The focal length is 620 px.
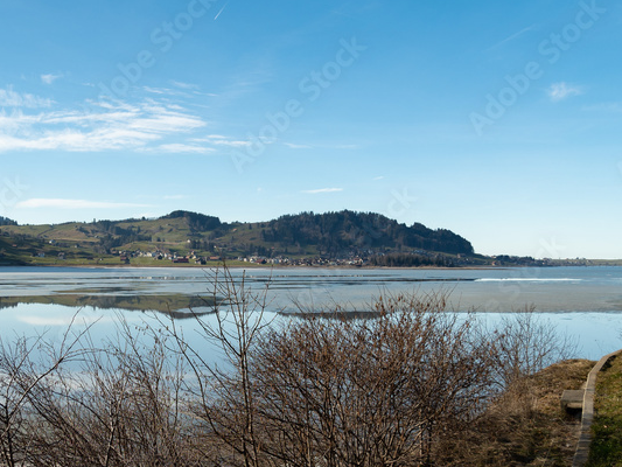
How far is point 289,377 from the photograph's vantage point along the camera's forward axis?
810cm

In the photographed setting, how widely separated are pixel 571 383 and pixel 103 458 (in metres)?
14.3

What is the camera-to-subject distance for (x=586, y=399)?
13.0m

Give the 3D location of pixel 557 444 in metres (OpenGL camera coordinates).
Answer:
(4.39, -3.85, -11.67)

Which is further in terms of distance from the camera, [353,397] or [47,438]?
[353,397]

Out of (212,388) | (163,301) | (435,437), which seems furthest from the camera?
(163,301)

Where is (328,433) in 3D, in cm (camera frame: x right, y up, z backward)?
(21, -257, -783)

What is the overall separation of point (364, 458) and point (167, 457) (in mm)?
3324

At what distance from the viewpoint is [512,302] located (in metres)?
48.6

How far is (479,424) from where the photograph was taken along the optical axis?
468 inches

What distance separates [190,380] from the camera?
1403 cm

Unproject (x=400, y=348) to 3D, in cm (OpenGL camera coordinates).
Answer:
(127, -169, -913)

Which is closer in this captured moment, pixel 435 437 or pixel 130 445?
pixel 130 445

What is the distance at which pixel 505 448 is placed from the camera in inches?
448

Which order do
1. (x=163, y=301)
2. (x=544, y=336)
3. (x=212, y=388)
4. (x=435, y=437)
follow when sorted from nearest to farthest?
(x=212, y=388)
(x=435, y=437)
(x=544, y=336)
(x=163, y=301)

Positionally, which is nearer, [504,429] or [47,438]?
[47,438]

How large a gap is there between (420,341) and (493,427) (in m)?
3.55

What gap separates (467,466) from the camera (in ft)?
34.8

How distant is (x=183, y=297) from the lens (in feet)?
166

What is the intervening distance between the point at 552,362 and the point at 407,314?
1595cm

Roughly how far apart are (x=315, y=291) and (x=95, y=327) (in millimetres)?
31973

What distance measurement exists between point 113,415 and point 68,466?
0.67 m

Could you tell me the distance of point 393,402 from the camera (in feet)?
29.4
